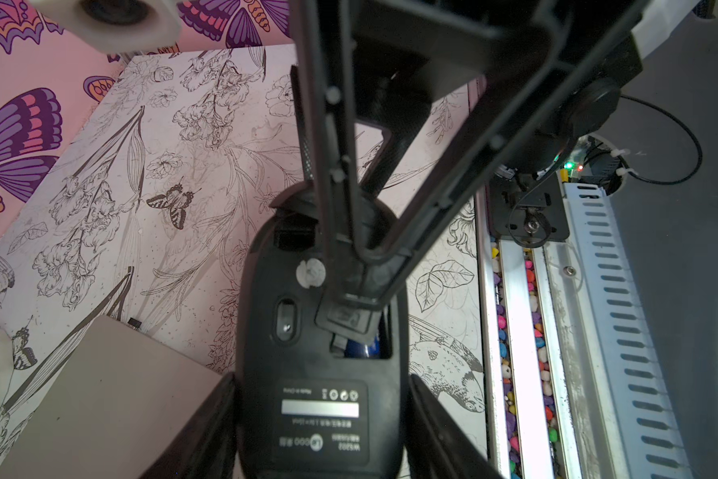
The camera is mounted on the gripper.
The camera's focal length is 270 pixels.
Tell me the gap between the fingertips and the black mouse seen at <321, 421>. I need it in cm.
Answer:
Approx. 1.8cm
